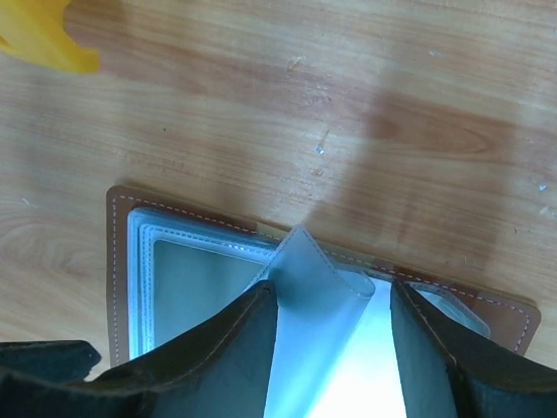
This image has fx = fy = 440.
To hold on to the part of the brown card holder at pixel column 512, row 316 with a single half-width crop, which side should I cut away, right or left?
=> left
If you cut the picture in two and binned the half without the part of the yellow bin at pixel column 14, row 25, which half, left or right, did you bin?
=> right
